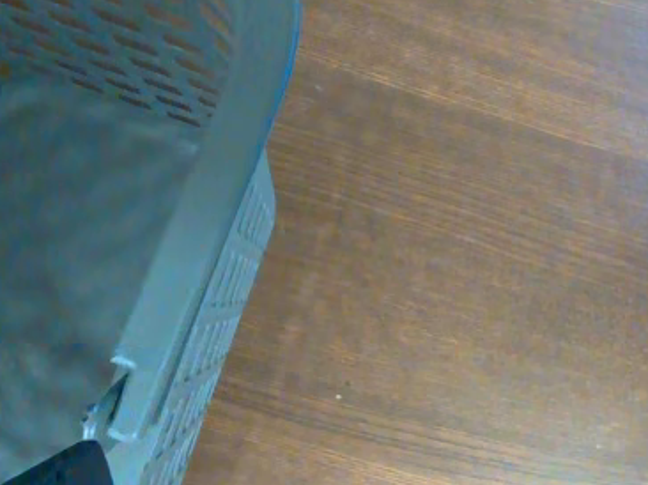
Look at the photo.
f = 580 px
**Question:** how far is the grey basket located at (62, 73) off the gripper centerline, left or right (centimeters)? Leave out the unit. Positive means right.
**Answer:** -23.5

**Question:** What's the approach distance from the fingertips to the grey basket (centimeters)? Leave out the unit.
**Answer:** 34.3

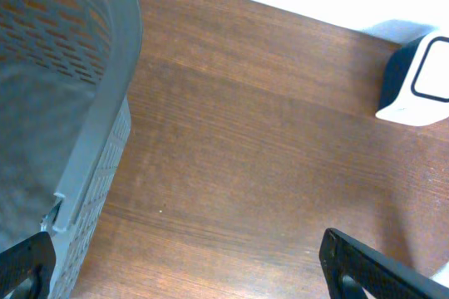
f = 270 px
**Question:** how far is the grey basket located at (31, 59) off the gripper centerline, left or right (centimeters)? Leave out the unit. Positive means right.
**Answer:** -23.3

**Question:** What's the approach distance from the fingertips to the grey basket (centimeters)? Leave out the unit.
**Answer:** 33.9

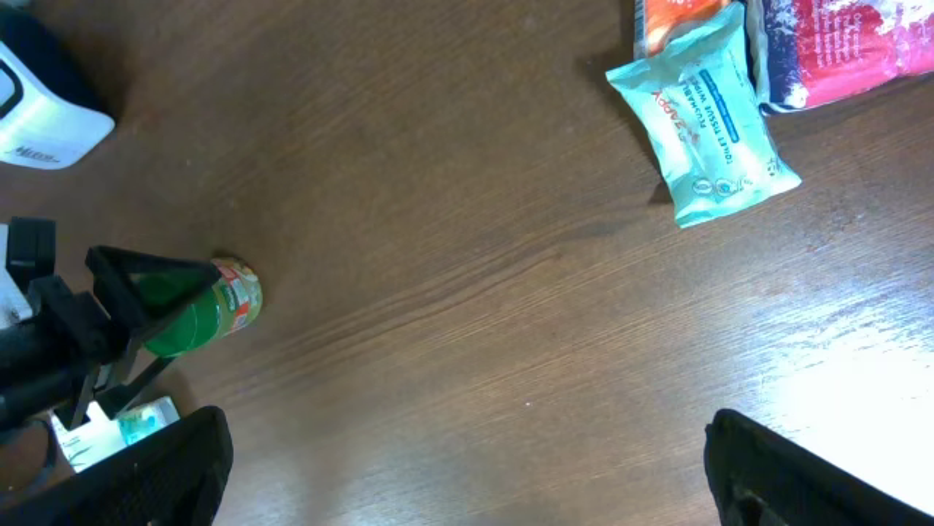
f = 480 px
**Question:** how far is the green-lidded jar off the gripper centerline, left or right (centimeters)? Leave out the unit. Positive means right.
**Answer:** -18.8

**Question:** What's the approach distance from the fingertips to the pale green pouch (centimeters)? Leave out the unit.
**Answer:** 23.3

